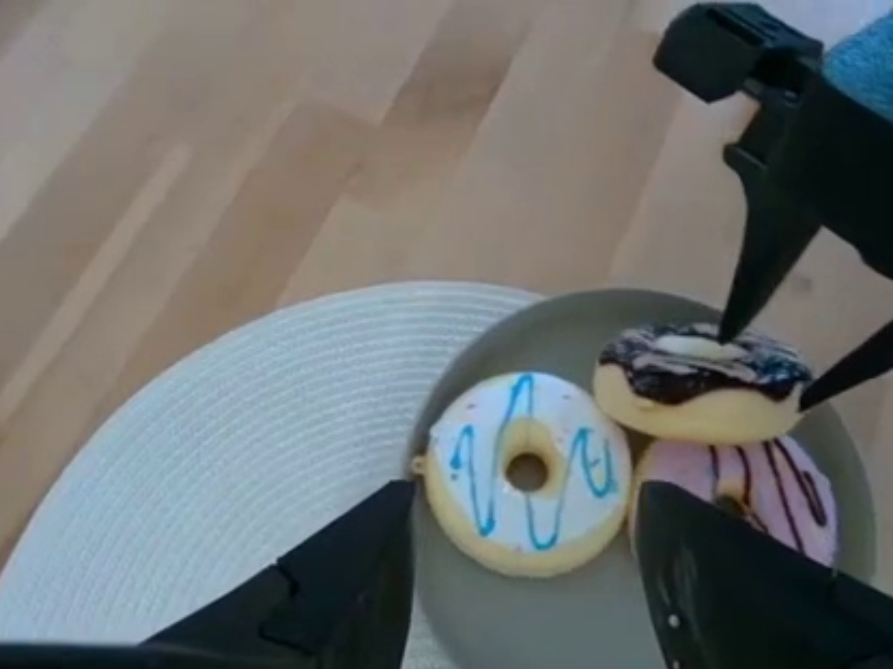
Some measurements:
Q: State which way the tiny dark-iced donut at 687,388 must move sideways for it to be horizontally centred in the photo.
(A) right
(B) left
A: B
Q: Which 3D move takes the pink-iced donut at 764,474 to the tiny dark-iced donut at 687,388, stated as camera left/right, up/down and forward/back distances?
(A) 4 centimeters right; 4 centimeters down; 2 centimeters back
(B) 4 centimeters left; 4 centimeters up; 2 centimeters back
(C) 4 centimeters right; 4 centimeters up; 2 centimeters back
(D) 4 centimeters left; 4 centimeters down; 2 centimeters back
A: B
